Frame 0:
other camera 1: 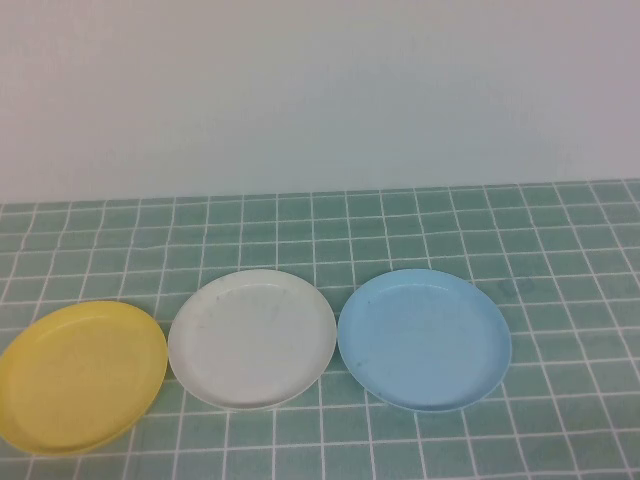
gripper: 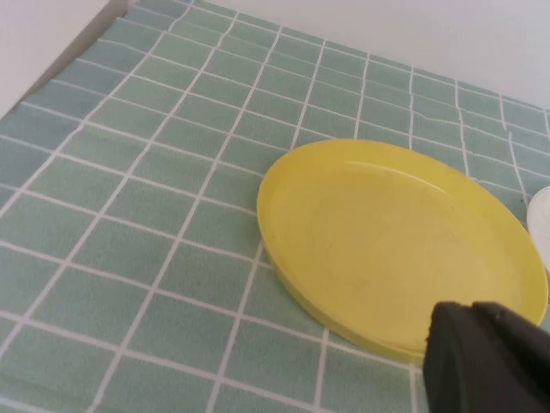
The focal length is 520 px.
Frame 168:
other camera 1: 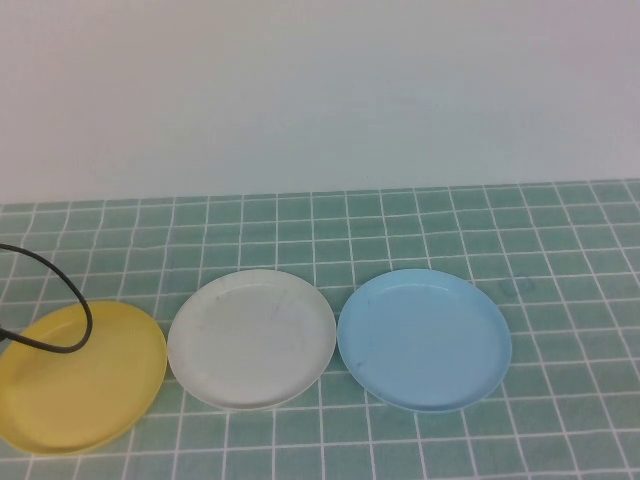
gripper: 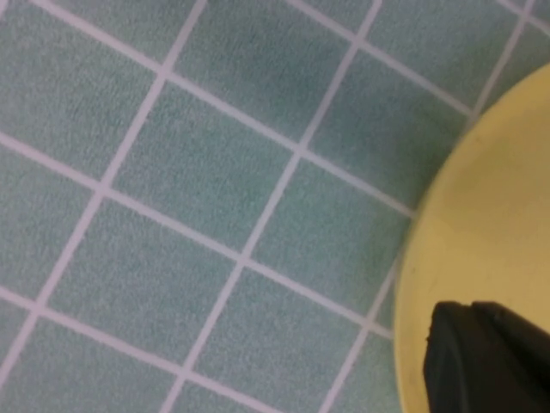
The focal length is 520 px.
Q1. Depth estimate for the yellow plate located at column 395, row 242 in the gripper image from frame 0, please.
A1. 38.3 cm

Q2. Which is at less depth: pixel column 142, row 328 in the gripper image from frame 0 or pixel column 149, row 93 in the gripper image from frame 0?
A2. pixel column 142, row 328 in the gripper image from frame 0

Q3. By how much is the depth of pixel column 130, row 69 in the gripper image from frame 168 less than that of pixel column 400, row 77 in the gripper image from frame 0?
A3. 41.4 cm

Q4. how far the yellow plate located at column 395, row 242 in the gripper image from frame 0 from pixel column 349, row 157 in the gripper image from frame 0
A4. 9.8 cm

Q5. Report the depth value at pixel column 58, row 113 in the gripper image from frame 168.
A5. 16.6 cm

